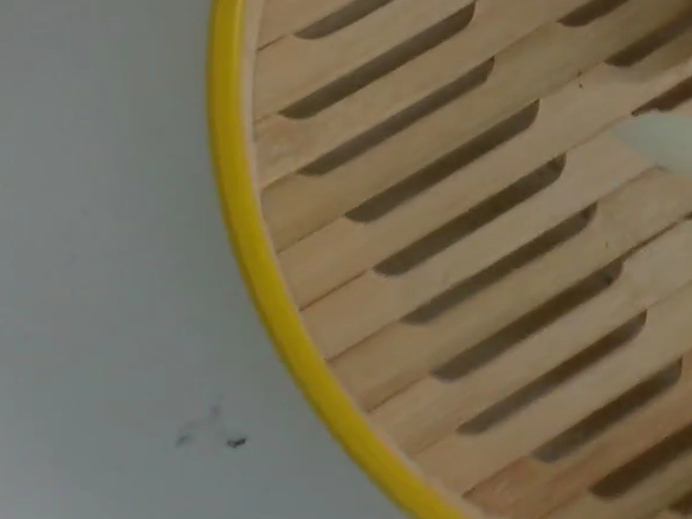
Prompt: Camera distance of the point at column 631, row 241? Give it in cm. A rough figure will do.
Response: Depth: 24 cm.

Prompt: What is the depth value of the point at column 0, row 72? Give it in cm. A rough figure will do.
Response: I'd say 28 cm.

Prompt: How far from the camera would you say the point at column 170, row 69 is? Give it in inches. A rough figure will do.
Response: Somewhere near 11 in.

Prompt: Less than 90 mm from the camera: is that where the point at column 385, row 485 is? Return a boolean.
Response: False

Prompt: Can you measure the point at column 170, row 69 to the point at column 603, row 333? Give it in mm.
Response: About 128 mm, straight-line.

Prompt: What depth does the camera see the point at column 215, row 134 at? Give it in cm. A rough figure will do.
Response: Close to 22 cm.

